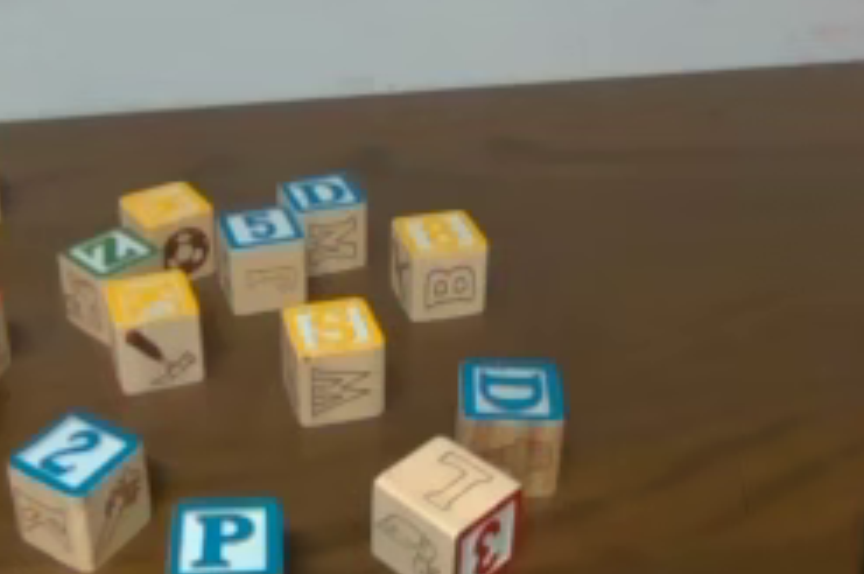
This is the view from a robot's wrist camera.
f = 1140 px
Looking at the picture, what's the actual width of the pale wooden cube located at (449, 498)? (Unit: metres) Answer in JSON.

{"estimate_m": 0.04}

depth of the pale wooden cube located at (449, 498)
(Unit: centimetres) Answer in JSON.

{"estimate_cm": 31}

